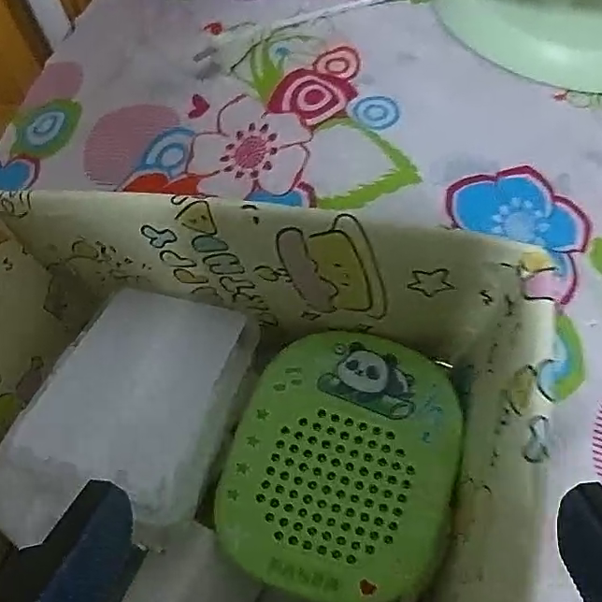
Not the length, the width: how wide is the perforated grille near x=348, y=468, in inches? That'd be about 1.9 in.
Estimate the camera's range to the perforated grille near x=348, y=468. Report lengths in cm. The depth is 18.6 cm.
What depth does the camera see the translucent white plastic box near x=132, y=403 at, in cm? Close to 16.4 cm.
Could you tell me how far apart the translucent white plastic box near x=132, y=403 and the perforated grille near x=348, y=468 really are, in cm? They're about 7.2 cm apart.
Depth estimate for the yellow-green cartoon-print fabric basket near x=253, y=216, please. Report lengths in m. I'd estimate 0.164 m.
